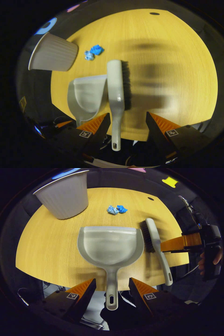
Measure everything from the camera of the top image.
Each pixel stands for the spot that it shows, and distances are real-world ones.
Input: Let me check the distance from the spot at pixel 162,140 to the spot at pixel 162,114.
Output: About 0.126 m.
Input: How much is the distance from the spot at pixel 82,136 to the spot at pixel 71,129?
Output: About 0.023 m.
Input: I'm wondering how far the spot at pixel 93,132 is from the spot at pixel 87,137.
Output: About 0.016 m.
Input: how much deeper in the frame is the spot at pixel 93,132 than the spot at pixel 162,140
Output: About 0.031 m.
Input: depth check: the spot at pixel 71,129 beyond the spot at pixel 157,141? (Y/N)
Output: Y.
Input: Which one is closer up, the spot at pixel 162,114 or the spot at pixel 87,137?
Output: The spot at pixel 87,137.
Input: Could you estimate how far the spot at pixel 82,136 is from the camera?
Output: About 0.062 m.
